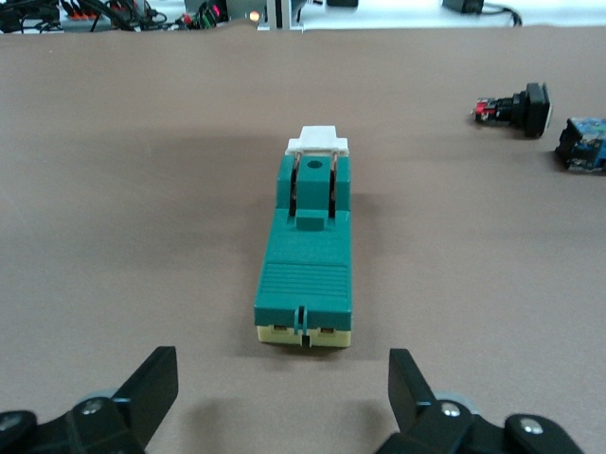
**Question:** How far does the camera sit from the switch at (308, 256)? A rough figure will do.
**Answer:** Its depth is about 18 cm.

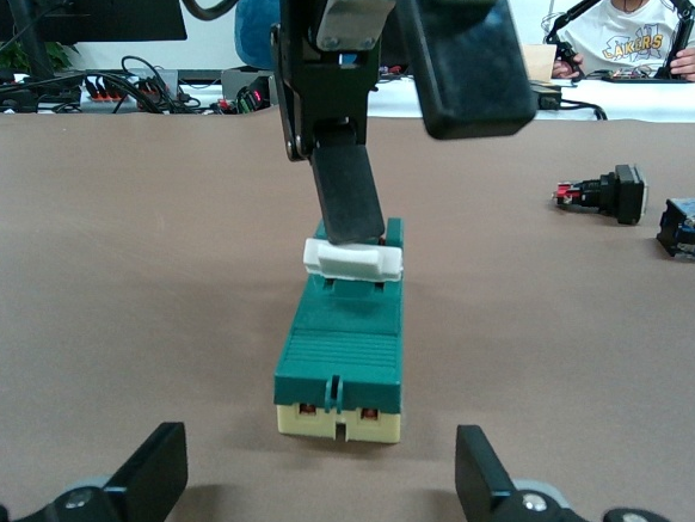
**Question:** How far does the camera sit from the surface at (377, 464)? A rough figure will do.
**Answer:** Its depth is about 15 cm.

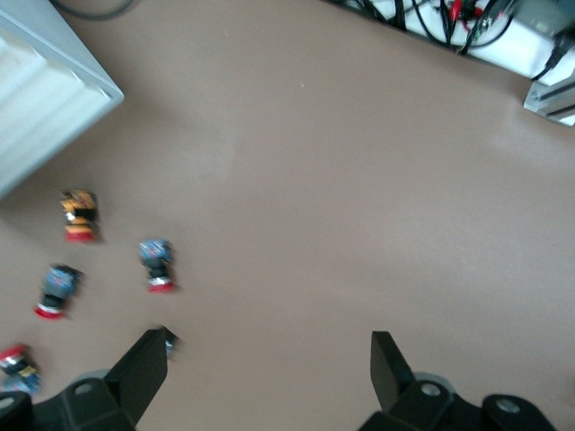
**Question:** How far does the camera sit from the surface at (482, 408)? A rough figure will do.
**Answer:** Its depth is about 10 cm.

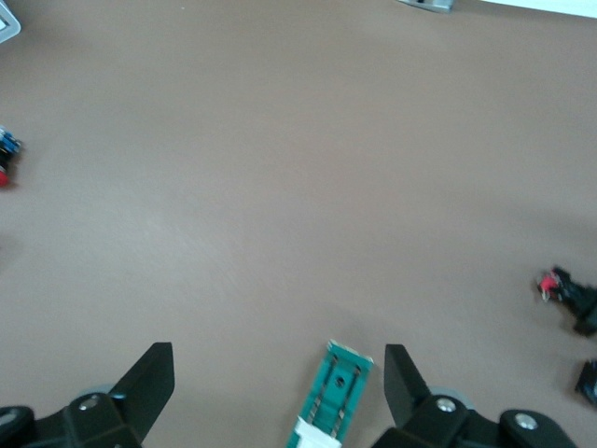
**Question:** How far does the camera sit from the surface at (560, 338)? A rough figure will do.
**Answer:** Its depth is about 35 cm.

